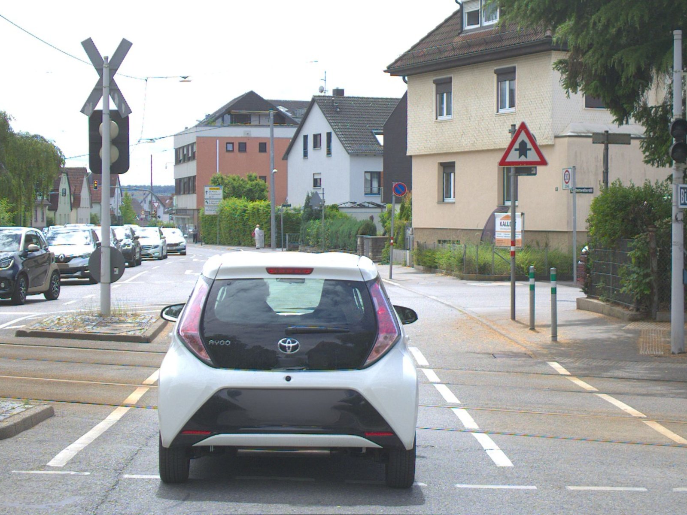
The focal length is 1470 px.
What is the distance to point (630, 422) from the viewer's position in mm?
13067

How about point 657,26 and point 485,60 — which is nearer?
point 657,26

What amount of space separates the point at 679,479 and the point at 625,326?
1214 cm

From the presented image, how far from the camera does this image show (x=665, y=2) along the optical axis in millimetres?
19026

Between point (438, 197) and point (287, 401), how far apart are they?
42794 mm

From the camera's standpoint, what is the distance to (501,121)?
4698 cm

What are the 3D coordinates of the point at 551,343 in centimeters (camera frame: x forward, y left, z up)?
(2019, -285, -117)

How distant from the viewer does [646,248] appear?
22200 mm

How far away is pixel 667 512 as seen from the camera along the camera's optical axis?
8833mm

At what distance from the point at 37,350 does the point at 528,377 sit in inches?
253

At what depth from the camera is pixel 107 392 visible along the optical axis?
47.6ft

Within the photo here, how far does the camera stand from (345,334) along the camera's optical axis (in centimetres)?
870

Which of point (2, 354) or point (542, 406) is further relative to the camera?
point (2, 354)

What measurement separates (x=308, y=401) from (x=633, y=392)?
24.9 feet

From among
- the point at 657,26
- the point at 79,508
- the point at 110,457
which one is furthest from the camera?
the point at 657,26

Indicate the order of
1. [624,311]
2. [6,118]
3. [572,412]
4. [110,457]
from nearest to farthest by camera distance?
[110,457] < [572,412] < [624,311] < [6,118]

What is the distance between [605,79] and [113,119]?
319 inches

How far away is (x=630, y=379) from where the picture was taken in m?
16.6

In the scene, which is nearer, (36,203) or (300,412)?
(300,412)

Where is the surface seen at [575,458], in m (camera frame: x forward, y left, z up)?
(10.83, -1.70, -1.47)

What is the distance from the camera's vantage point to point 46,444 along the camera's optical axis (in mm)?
10804

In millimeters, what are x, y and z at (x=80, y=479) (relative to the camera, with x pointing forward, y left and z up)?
(9365, 1681, -1406)

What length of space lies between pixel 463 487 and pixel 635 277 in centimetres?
1423
